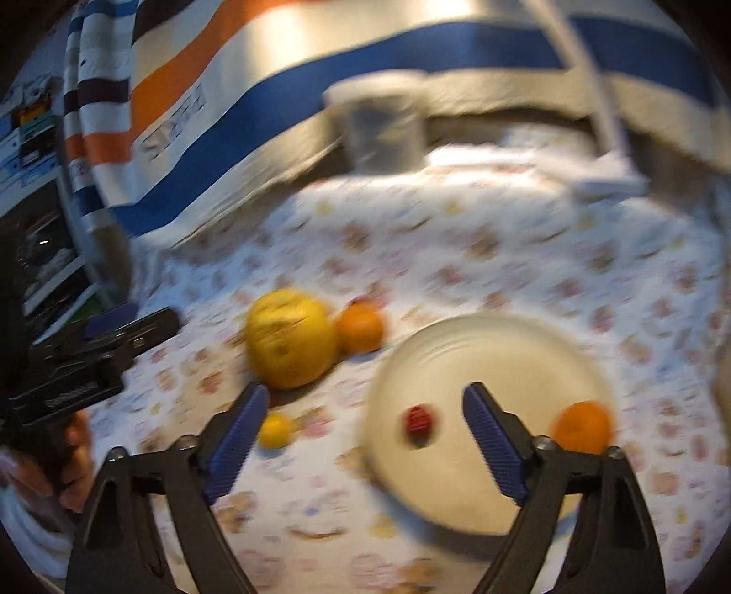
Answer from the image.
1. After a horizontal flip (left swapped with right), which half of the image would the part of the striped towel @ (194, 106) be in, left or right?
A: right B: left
A
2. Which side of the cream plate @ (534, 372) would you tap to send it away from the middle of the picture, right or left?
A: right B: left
B
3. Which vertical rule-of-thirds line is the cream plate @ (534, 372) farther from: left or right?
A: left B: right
A
